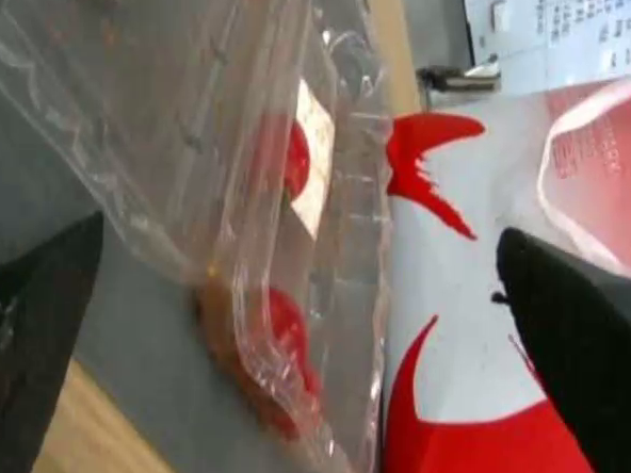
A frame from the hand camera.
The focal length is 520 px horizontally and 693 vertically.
(1) I want to know how far the spot at <65, 95> is from the camera.
Solution: 4.5 inches.
(2) What's the depth to the spot at <223, 376>?
Solution: 6.9 inches.
(3) distance from camera to the spot at <78, 355>?
Solution: 4.5 inches.
(4) Compute the depth of the spot at <457, 17> in camera coordinates.
Solution: 133.9 inches.
